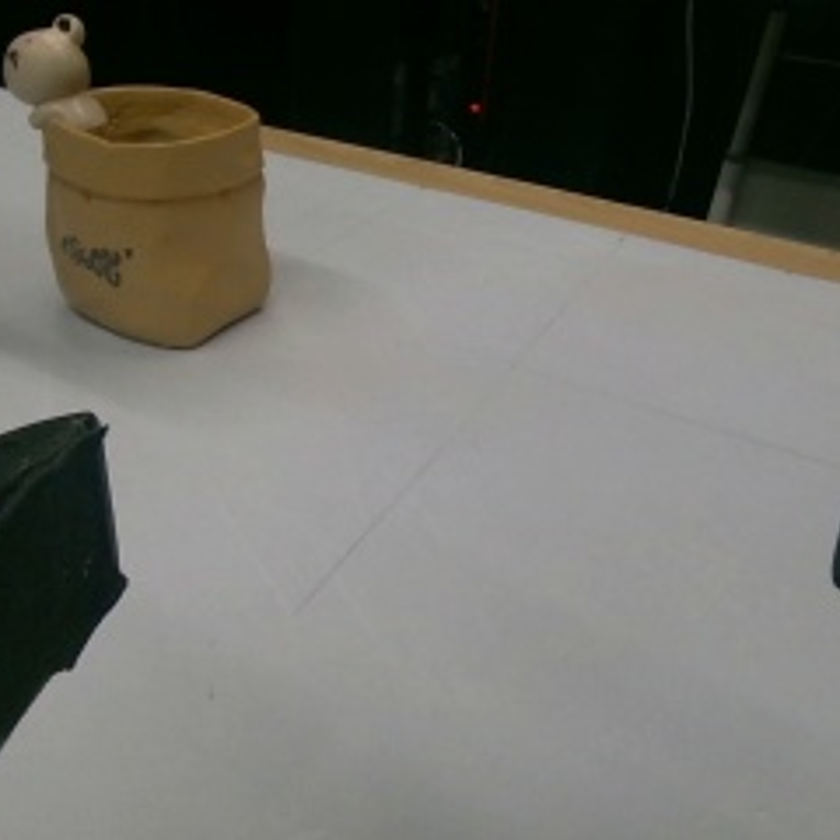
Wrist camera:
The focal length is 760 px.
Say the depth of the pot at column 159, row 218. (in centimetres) 25.5 centimetres
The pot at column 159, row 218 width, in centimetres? 7.8 centimetres
